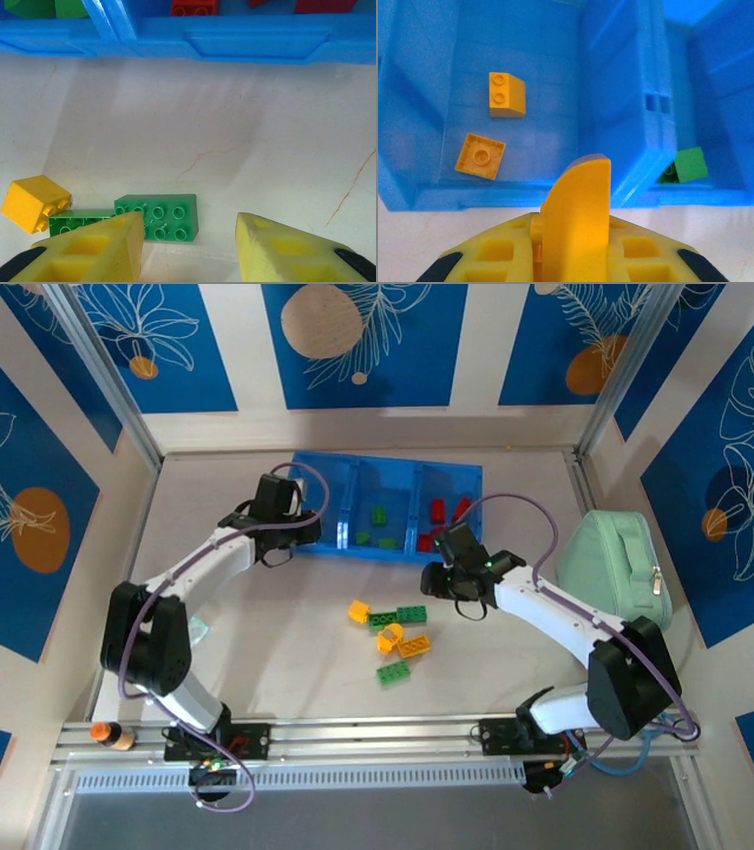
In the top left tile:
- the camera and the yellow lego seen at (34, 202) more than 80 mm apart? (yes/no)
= yes
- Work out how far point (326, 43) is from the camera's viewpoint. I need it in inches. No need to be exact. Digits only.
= 5
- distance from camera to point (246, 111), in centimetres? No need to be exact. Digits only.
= 18
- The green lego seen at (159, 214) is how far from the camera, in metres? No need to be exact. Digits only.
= 0.17
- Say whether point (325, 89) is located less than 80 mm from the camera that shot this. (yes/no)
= no
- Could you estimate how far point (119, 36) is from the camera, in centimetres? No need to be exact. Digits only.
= 14
